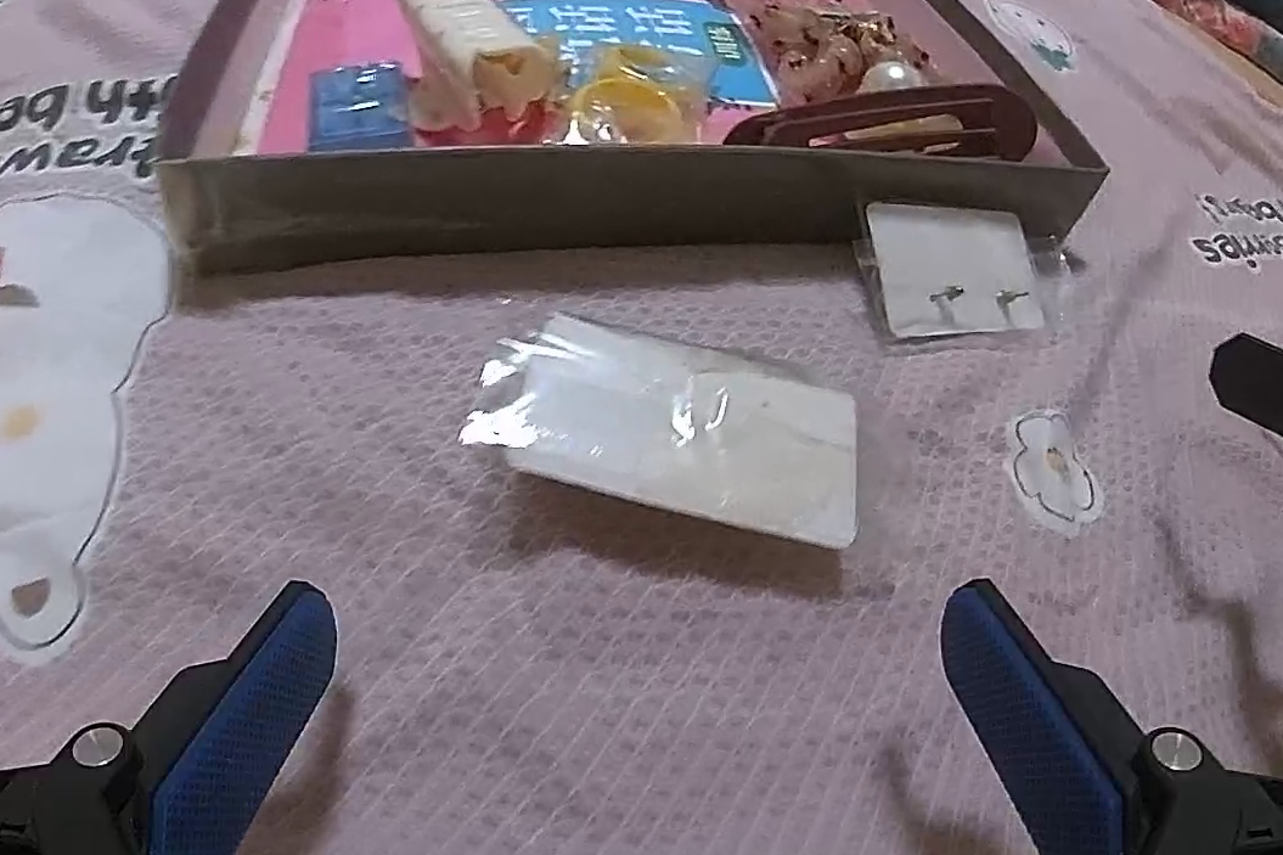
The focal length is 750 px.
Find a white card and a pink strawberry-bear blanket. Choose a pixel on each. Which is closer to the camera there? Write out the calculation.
White card: pixel (670, 427), depth ≈ 14.4 cm
Pink strawberry-bear blanket: pixel (512, 828), depth ≈ 11.0 cm
Compare the depths: 11.0 < 14.4
Answer: pink strawberry-bear blanket
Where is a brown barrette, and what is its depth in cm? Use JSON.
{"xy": [878, 130], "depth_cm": 22.3}
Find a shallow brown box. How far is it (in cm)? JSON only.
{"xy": [635, 209], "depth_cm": 19.5}
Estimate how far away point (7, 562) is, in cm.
11.6
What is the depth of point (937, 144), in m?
0.227
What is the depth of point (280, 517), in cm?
13.9
